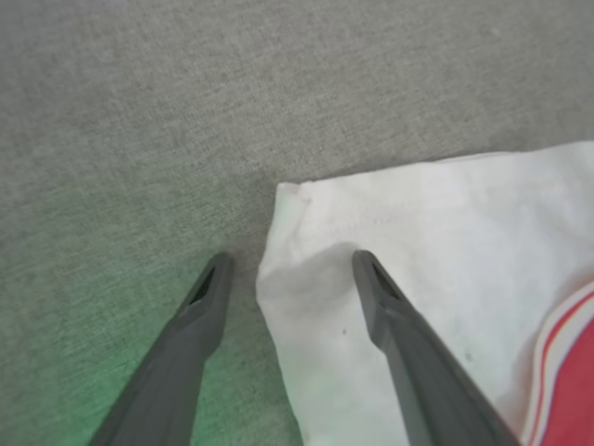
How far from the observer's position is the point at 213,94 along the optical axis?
0.430ft

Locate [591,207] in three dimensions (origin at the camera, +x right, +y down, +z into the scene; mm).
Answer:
(148, -8, 150)

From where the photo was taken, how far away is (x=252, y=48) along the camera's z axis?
0.14 meters

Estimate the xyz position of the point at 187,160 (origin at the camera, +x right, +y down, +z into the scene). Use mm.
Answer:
(-45, -26, 126)

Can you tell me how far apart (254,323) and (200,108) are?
92mm

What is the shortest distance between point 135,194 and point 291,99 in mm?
77

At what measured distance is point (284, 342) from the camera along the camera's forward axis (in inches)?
4.58

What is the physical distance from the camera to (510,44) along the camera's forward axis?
0.16 meters

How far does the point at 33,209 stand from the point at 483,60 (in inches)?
8.66

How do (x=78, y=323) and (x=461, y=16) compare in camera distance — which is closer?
(x=78, y=323)

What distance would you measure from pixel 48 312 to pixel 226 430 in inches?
3.16

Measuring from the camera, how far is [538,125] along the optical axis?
0.16 meters

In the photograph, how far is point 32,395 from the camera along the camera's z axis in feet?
0.36

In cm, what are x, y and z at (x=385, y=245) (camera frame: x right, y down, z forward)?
(3.7, 0.9, 13.1)

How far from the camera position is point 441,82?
15.2 centimetres

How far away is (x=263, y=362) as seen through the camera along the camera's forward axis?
4.88 inches

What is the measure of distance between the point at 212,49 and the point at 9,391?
0.512 feet

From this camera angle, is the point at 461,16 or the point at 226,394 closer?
the point at 226,394

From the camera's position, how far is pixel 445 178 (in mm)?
139

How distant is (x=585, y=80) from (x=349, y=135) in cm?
15.4
